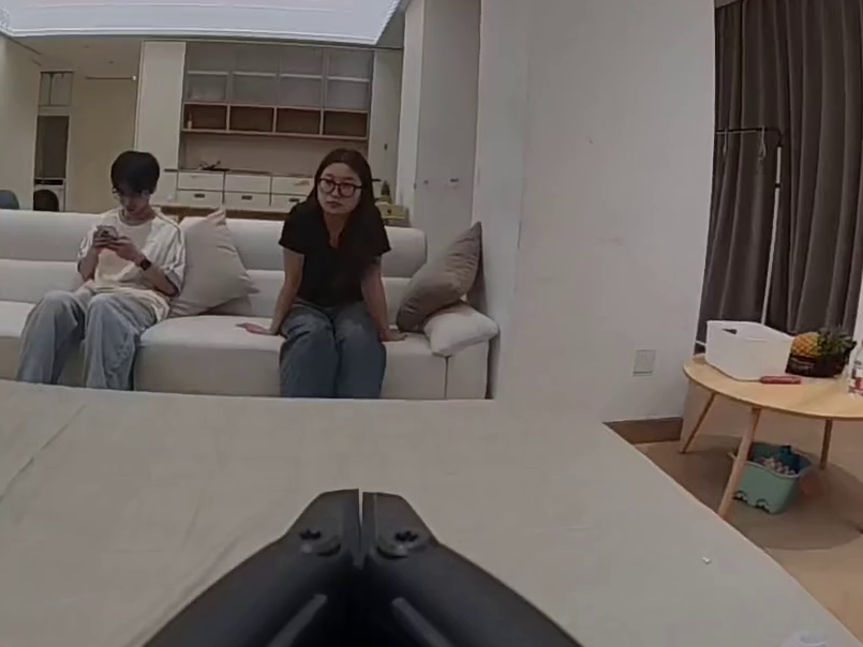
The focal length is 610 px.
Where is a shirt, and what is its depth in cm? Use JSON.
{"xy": [336, 269], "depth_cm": 225.0}
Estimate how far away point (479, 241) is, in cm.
244.7
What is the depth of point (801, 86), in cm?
289.2
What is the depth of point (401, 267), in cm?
275.3
